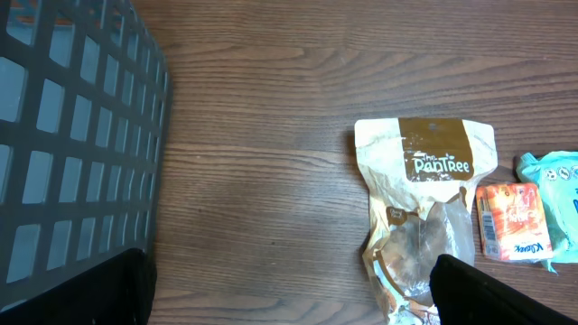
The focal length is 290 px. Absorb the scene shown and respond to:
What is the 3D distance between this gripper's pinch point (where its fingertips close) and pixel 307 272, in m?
0.236

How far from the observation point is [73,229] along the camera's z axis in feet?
0.571

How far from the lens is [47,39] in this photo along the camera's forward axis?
14.3 cm

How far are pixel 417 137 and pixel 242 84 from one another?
0.657ft

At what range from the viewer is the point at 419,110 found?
33.3 cm

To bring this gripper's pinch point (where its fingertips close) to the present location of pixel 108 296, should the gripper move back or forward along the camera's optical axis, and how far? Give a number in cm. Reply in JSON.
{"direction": "back", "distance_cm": 1.9}

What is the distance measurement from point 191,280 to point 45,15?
267mm

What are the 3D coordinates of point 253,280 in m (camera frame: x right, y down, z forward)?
(-0.040, 0.126, 0.316)

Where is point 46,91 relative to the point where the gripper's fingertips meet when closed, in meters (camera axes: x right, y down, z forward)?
(-0.121, -0.070, 0.050)

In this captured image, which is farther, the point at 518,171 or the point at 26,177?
the point at 518,171

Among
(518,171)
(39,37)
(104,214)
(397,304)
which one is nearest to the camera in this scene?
(39,37)

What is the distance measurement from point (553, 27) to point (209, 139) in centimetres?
42.3

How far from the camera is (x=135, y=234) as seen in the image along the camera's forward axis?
0.872 ft

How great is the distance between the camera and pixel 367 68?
1.120 ft

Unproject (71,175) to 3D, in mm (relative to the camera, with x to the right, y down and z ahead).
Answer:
(-127, 7, 169)

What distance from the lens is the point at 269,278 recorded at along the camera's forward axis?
31.6 cm

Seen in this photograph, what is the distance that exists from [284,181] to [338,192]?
0.060m

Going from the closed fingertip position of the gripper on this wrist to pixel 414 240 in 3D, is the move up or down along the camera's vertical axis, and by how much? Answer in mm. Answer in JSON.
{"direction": "down", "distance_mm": 42}

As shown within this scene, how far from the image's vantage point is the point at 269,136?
334mm

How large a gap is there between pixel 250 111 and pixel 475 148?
0.776 feet

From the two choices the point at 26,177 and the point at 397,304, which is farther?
the point at 397,304

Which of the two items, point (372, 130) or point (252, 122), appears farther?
point (252, 122)

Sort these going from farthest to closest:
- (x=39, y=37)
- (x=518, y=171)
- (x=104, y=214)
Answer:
(x=518, y=171) > (x=104, y=214) > (x=39, y=37)

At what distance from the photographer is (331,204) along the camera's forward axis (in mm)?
323

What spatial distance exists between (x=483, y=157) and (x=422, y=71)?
4.76 inches

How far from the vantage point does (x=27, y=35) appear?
5.21 inches

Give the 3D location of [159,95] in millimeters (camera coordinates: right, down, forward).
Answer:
(-132, -69, 294)
